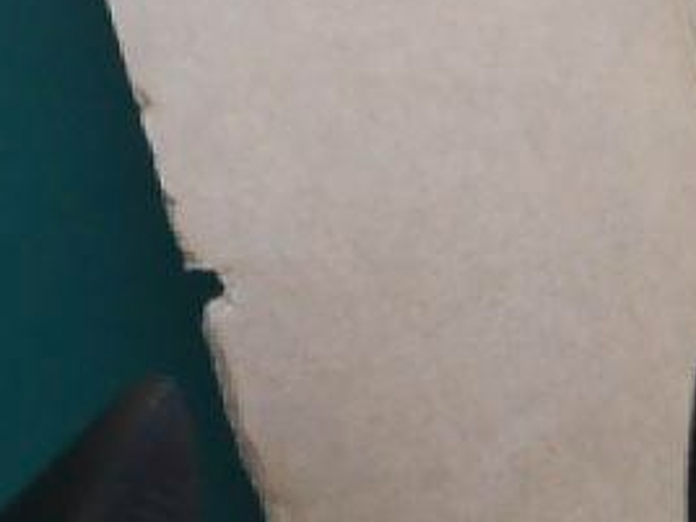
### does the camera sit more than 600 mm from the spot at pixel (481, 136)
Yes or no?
no

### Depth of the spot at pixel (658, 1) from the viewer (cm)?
23.4 cm

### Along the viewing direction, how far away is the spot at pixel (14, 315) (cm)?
26.8 cm

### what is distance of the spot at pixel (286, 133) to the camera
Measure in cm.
25.0 cm

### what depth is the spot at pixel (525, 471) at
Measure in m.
0.250 m

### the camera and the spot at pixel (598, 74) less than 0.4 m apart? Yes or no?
yes

